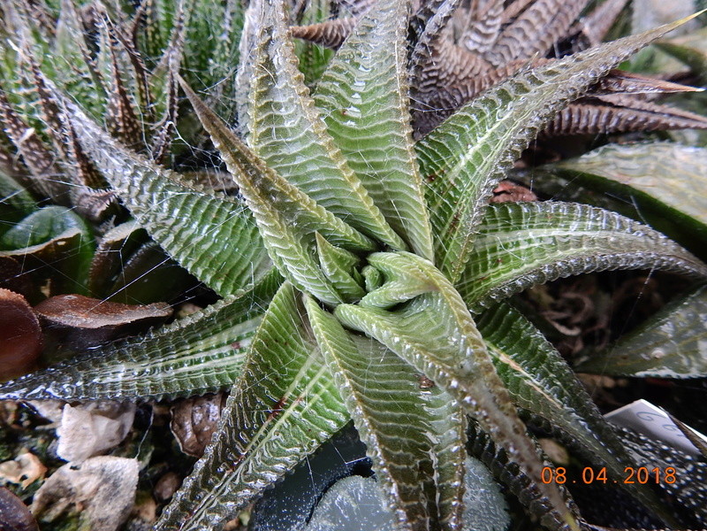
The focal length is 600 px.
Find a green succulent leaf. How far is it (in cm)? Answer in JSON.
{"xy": [555, 395], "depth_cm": 9.6}
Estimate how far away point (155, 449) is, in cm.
10.9
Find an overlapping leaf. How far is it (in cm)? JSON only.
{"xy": [281, 211], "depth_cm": 8.6}
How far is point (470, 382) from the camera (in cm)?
6.9
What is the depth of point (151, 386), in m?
0.10
